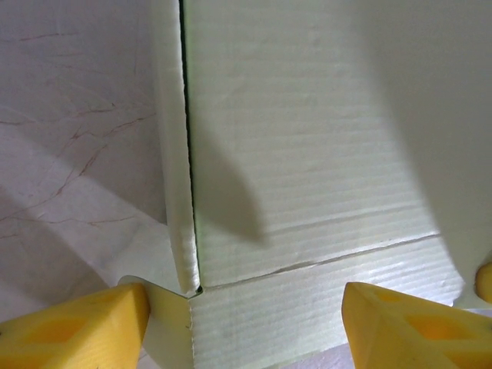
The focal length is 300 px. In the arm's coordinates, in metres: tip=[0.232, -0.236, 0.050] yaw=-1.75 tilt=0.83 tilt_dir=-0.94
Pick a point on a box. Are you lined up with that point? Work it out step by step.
Box: pixel (293, 178)
Spot straight below the gripper: (244, 299)
Gap right in the image ≈ 0.006 m
Gap up in the image ≈ 0.037 m
Image right, in the arm's axes = (cos(yaw), sin(yaw)) = (cos(-1.75), sin(-1.75)) = (-0.178, -0.984)
Image up, in the arm's axes = (-sin(yaw), cos(yaw)) = (0.984, -0.178)
Move = gap right × image right + gap up × image up = 0.006 × (-0.178, -0.984) + 0.037 × (0.984, -0.178) = (0.035, -0.012) m
Target = tip + move = (0.232, -0.236) + (0.035, -0.012) = (0.267, -0.248) m
Length of the move = √(0.035² + (-0.012)²) = 0.037 m
Lined up (within 0.02 m)? 0.037 ≥ 0.02, so no
